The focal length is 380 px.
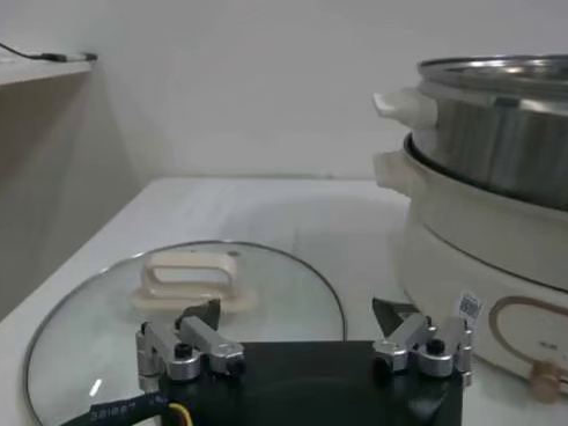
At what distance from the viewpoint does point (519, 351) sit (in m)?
0.284

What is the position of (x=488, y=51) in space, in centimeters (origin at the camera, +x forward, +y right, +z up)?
(62.0, 32.8, 25.8)

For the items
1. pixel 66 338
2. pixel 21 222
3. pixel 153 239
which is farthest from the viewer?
pixel 21 222

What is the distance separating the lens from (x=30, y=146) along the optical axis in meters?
0.767

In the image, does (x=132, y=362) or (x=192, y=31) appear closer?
(x=132, y=362)

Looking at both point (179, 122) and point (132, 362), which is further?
point (179, 122)

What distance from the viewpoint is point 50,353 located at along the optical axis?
1.115 feet

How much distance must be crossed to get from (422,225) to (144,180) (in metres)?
0.599

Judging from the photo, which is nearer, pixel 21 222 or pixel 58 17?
pixel 58 17

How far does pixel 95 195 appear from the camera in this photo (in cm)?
80.1

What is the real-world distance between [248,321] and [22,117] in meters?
0.675

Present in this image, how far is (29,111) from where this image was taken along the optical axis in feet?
2.416

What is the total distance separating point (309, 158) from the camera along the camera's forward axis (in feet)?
2.375

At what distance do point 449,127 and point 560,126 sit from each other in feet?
0.253

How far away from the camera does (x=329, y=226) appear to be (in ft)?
1.854

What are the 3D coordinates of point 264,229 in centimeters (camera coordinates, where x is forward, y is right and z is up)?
(55.8, -2.9, -2.5)

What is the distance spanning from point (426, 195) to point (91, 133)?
666mm

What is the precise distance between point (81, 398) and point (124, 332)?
73mm

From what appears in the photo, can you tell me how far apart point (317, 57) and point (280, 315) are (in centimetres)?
45.5

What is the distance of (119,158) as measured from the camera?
760 millimetres

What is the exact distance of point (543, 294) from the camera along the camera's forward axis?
26.6 centimetres

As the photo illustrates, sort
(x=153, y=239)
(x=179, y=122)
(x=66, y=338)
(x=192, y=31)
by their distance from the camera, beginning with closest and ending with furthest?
(x=66, y=338), (x=153, y=239), (x=192, y=31), (x=179, y=122)

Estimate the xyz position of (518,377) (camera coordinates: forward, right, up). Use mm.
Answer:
(311, 191, -134)
